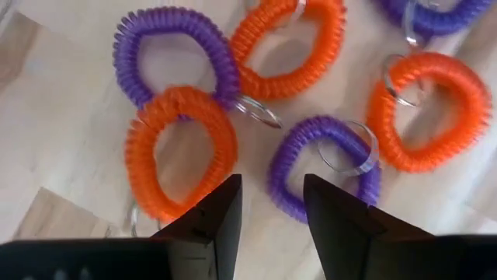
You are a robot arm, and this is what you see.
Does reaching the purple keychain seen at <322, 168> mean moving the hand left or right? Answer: Right.
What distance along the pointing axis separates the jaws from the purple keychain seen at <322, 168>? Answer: 1.2 centimetres.
